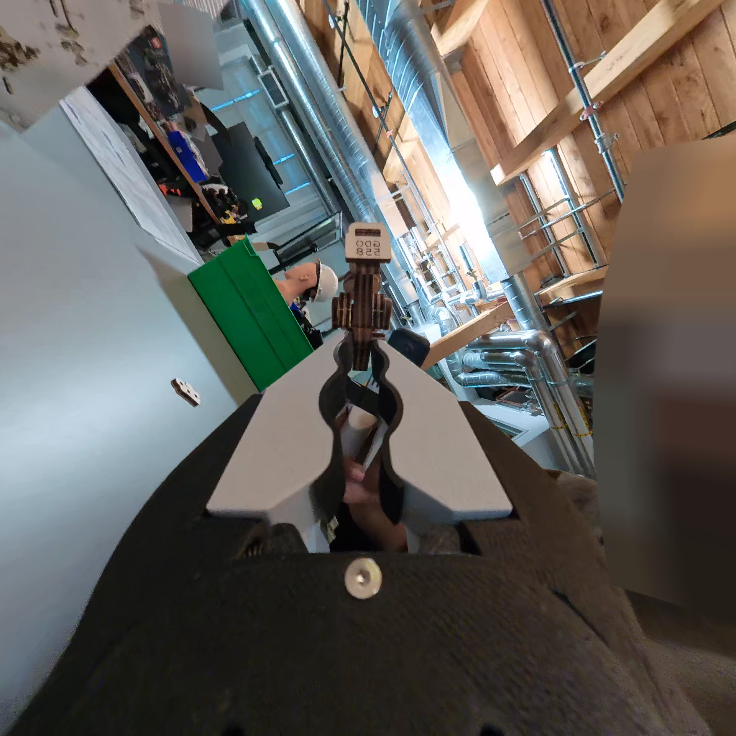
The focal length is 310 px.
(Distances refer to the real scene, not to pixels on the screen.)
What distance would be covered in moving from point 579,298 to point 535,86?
1.726 meters

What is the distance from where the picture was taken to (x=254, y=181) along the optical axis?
16.256 feet

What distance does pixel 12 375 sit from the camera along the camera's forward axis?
0.112 m

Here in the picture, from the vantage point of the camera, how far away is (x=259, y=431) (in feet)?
0.271

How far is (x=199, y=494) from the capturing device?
67 mm

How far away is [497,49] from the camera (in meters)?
2.598

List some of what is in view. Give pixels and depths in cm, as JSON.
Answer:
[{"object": "wooden model assembly", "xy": [362, 314], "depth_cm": 14.4}, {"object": "green bin", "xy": [247, 318], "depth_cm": 45.2}]

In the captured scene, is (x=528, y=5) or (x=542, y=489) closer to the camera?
(x=542, y=489)

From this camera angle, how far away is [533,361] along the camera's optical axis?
2780 millimetres

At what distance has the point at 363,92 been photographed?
14.560 feet

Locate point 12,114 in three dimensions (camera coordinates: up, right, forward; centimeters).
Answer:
(16.3, -22.9, 19.9)

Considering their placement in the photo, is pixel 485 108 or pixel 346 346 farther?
pixel 485 108

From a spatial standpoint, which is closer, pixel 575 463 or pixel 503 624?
pixel 503 624

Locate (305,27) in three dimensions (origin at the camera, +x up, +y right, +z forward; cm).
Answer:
(463.7, -84.7, 419.9)

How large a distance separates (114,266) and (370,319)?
226 millimetres

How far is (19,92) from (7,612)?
0.290m

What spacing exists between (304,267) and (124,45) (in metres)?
1.631

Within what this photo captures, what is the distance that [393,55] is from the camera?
244.4 centimetres
